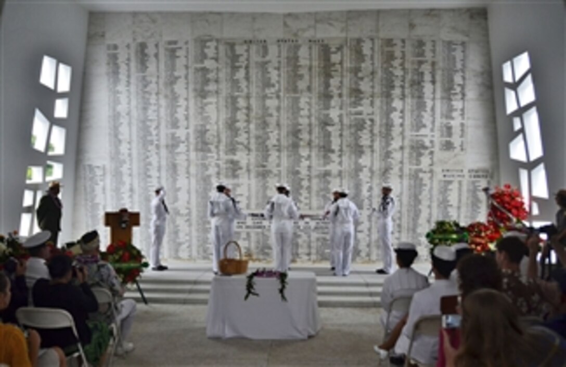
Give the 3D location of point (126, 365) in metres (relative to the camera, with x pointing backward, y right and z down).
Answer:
(-6.30, -1.59, 1.86)

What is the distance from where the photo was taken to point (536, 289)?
13.9 ft

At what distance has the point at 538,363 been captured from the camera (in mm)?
2574

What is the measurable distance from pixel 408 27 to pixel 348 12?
52.9 inches

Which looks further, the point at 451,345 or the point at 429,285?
the point at 429,285

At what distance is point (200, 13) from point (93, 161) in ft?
13.2

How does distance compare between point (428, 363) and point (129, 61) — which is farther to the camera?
point (129, 61)

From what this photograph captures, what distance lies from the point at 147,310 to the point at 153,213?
140 inches

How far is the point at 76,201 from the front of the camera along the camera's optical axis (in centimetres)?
1373

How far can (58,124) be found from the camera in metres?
12.8

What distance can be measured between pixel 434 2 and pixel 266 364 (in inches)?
366

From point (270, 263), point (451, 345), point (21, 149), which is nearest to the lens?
point (451, 345)

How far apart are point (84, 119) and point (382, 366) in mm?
9788

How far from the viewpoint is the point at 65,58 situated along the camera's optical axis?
12648 millimetres

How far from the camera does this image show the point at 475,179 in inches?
520

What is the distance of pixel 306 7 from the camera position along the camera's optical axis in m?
13.2

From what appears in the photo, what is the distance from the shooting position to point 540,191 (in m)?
10.9

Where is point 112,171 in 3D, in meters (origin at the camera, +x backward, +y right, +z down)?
(-13.71, -3.78, -0.28)

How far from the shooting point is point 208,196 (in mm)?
13609

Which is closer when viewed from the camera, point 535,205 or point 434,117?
point 535,205

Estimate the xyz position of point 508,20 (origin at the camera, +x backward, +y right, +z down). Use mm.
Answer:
(-11875, 4335, -3130)

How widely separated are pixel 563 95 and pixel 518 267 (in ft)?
20.3

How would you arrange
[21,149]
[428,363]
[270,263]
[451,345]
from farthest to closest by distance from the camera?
[270,263]
[21,149]
[428,363]
[451,345]
